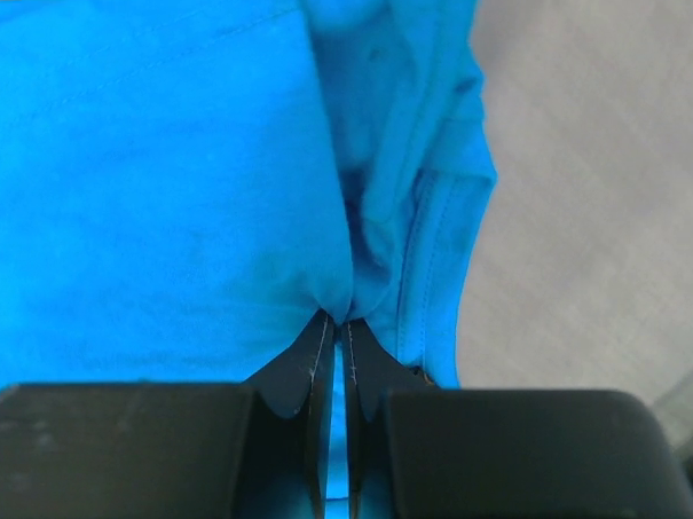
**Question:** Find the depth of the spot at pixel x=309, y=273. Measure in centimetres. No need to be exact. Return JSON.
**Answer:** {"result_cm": 14}

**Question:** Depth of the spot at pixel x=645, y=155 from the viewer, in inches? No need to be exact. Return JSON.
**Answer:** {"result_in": 6}

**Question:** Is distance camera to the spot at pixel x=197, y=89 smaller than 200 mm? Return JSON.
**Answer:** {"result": true}

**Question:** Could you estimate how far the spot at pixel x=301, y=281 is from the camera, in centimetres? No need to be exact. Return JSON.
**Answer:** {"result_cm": 14}

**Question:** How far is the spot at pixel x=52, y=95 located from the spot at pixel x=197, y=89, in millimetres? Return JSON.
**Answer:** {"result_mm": 37}

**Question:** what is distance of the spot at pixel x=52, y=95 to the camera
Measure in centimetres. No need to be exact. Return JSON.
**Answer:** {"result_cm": 11}

